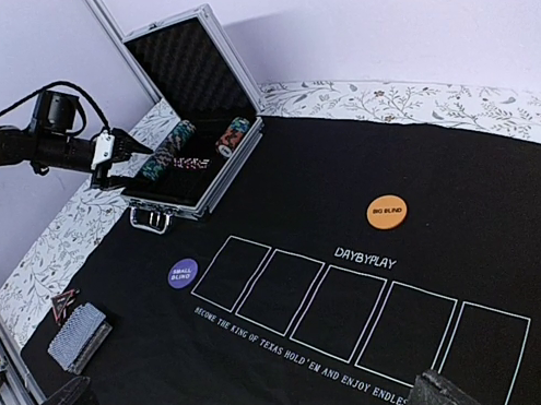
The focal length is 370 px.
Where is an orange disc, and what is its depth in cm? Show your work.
Location: (387, 211)
Endpoints: (367, 212), (407, 212)
Size in pixels = 407 − 367 = 40 px
True size ≈ 4.7 cm
Depth = focal length × true size / size in pixels = 370 × 4.7 / 40 = 43.5 cm
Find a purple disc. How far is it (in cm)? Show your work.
Location: (184, 272)
Endpoints: (171, 285), (195, 261)
Size in pixels = √((195 − 171)² + (285 − 261)²) = 34 px
True size ≈ 4.6 cm
Depth = focal length × true size / size in pixels = 370 × 4.6 / 34 = 50.1 cm
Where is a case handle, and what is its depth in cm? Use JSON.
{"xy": [159, 222], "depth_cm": 58.2}
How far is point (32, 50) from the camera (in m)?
0.719
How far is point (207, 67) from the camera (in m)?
0.586
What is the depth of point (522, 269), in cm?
29.6
